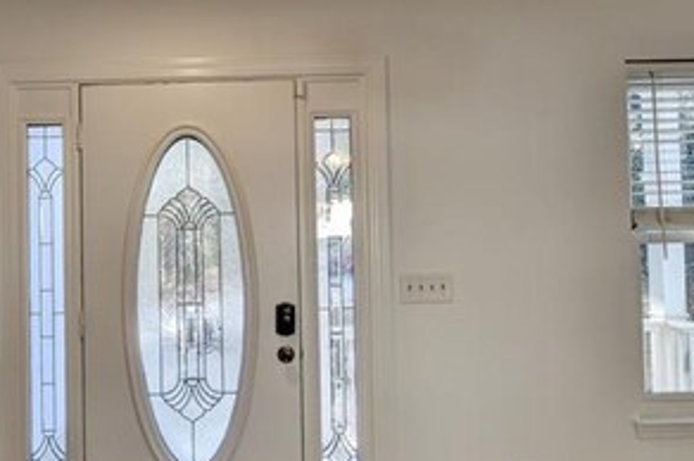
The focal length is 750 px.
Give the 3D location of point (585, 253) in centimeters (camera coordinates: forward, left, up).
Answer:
(331, -95, -9)

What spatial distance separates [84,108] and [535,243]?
195 centimetres

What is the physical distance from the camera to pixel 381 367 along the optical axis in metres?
3.14

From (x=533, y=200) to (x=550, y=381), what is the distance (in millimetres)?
744

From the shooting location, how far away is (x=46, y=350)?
117 inches

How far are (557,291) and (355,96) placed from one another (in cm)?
115

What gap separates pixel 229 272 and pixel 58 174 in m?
0.83

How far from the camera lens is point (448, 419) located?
3198 mm

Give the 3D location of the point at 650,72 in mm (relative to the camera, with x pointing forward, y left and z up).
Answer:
(3340, -1203, 643)

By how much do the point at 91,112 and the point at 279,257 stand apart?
3.25ft

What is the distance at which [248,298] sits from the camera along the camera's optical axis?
3086 mm

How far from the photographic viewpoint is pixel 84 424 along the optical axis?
296 centimetres

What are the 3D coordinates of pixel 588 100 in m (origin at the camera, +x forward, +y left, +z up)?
(3.34, -0.97, 0.53)

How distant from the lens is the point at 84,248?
2993 mm

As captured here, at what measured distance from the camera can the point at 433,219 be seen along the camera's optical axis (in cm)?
322

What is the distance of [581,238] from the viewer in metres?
3.31

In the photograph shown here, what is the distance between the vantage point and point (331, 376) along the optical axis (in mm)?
3145

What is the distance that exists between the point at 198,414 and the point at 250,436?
9.1 inches
